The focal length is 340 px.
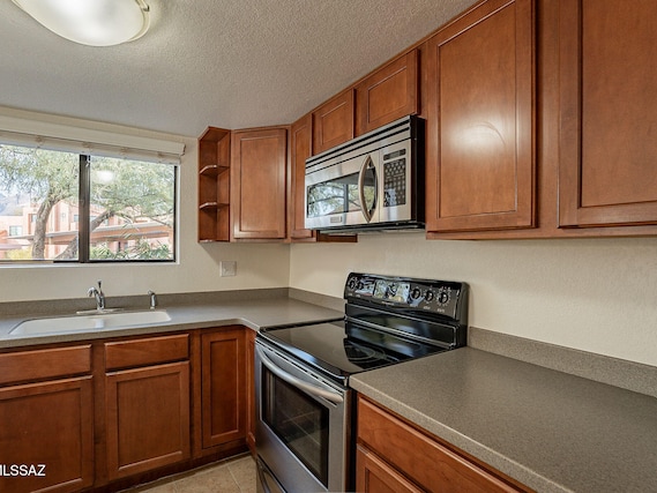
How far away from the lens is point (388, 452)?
1.02 metres

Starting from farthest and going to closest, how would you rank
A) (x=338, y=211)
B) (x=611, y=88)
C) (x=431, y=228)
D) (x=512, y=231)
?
(x=338, y=211) > (x=431, y=228) > (x=512, y=231) > (x=611, y=88)

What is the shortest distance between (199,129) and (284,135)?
637mm

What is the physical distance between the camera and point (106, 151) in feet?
7.35

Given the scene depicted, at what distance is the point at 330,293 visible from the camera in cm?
240

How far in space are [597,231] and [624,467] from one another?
0.52 metres

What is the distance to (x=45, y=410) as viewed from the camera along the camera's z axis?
62.5 inches

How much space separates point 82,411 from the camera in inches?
65.5

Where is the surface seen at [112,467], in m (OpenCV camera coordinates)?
(-1.12, 1.14, 1.74)

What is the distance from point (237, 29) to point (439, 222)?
3.47ft

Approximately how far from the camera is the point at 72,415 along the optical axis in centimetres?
164

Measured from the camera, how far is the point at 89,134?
2160 mm

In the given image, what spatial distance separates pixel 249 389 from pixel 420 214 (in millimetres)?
1459

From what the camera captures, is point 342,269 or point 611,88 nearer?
point 611,88

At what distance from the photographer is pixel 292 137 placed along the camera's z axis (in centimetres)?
225

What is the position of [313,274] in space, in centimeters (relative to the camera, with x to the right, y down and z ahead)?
(-12, 21, 260)

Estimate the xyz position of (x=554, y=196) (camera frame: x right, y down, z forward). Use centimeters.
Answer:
(62, -14, 97)

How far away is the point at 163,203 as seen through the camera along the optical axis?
8.27 feet

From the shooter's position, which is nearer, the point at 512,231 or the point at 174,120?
the point at 512,231

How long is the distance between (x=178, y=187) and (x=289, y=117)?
1.01 meters

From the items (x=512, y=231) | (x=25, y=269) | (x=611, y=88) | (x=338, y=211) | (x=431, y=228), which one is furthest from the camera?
(x=25, y=269)

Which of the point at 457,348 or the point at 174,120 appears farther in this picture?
the point at 174,120

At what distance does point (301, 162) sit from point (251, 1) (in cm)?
103
